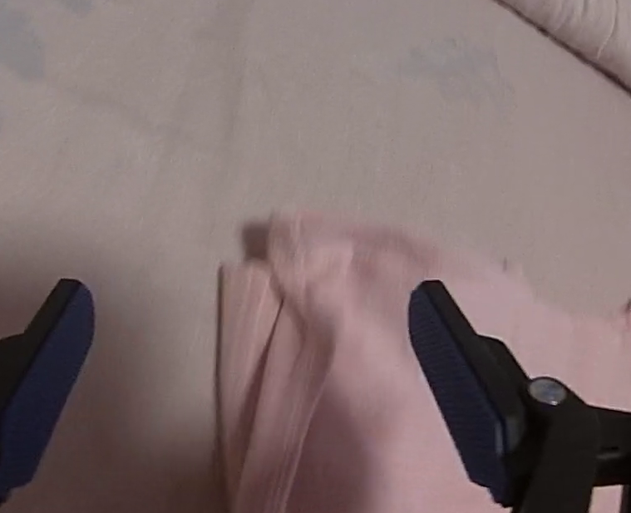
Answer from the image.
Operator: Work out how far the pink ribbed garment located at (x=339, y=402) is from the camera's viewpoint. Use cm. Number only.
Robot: 15.7
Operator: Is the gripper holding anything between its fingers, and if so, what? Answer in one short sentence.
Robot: No, the fingers are open and nothing is gripped between them.
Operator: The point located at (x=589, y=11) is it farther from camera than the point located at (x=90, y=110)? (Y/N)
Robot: Y
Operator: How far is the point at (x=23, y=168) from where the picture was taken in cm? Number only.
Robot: 15.0
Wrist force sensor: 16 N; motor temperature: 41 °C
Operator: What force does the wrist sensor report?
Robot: 16 N
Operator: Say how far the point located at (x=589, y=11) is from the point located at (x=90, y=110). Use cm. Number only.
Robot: 42.2
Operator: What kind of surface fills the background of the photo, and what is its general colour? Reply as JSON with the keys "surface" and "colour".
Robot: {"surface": "sheet-like cloth", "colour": "pale beige"}
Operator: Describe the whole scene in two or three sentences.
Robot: A two-fingered gripper with dark blue pads is open above a piece of pink fabric. The fabric is creased and folded along one edge, and it lies on a pale sheet-like cloth with faint bluish-grey patches. Part of another light-coloured, padded-looking item shows in the top right corner.
